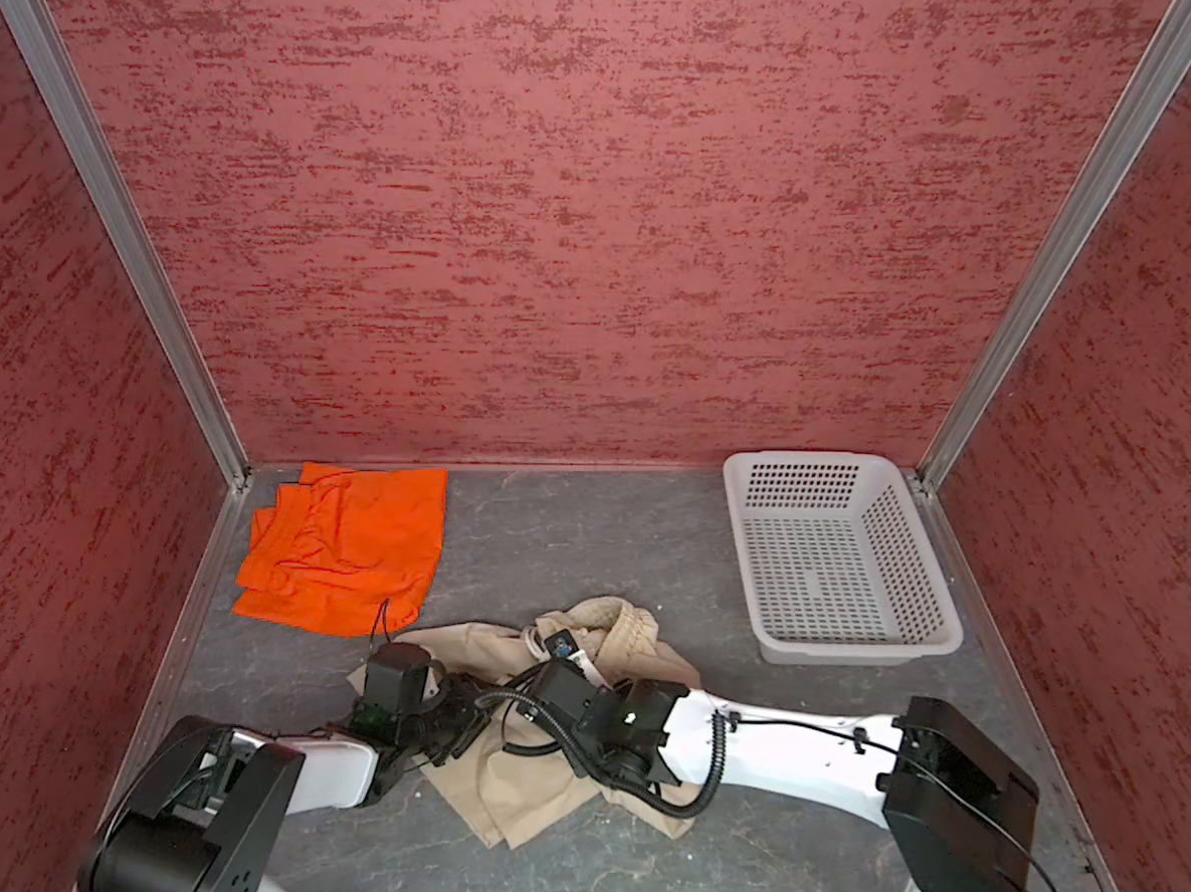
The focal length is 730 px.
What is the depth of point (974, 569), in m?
1.167
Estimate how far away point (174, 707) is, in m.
0.985
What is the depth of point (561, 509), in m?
1.188
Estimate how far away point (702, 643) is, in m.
1.026
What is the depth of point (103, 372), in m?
0.911
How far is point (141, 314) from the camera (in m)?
1.004
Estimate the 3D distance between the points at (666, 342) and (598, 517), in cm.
29.2
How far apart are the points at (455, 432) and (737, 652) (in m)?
0.575
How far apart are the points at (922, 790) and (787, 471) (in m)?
0.740
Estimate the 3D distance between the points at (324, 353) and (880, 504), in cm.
87.6
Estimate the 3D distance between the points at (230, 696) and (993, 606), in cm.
112.5
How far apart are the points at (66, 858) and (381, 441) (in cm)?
71.7
